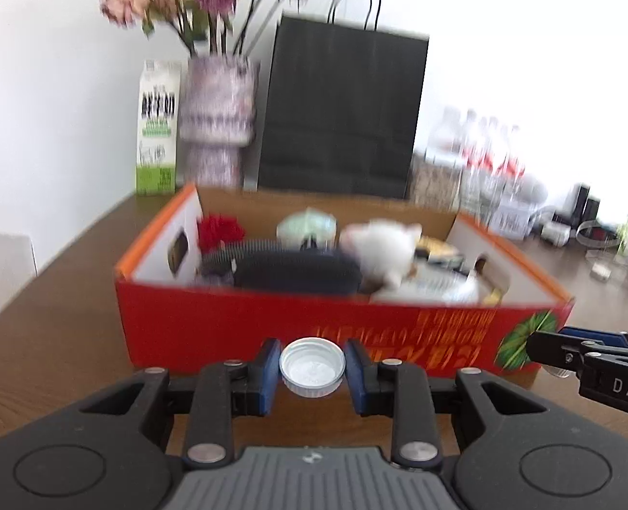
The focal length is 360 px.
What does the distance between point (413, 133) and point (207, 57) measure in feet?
1.177

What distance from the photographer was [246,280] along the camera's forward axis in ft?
0.618

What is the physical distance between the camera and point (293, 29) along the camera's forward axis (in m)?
0.506

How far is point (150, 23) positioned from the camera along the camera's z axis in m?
0.419

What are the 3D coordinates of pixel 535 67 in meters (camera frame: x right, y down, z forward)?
(0.510, -0.436, 0.637)

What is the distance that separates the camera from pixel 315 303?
19.7cm

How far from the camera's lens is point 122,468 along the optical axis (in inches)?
1.92

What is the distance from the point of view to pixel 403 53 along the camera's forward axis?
522 mm

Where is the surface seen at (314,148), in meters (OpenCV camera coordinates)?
(0.001, -0.176, 0.579)

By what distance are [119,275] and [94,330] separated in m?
0.095

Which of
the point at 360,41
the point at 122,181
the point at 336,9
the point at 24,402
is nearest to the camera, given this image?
the point at 24,402

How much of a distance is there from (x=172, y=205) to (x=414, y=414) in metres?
0.292

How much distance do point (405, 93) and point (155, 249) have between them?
0.479 m

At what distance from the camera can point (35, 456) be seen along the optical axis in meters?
0.045

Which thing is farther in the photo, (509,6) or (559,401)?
(509,6)

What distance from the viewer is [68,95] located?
57.5cm

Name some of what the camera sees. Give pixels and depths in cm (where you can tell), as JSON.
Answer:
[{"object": "milk carton", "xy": [157, 128], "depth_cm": 55.0}, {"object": "red cardboard box", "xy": [268, 327], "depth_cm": 20.3}, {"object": "white plush toy", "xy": [385, 245], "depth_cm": 27.7}, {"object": "white bottle cap", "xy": [313, 367]}, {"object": "black paper bag", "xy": [341, 109], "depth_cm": 56.0}, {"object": "dark brush", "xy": [298, 271], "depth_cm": 19.0}]

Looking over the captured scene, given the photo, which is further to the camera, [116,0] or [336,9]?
[336,9]
